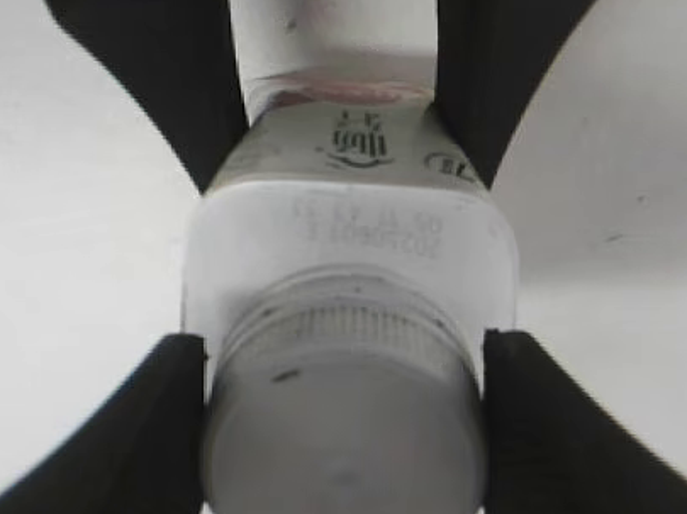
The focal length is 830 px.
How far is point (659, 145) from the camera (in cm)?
22.1
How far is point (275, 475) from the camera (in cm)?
10.6
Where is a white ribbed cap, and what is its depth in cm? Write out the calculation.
Location: (345, 463)
Edges: (207, 429), (480, 429)
Apparent span = 480 - 207 = 273 px
Actual span ~ 3.5 cm
Distance from the camera = focal length * actual span / apparent span = 830 * 3.5 / 273 = 10.6 cm
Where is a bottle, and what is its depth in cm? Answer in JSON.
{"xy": [353, 248], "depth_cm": 11.9}
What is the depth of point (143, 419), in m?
0.091
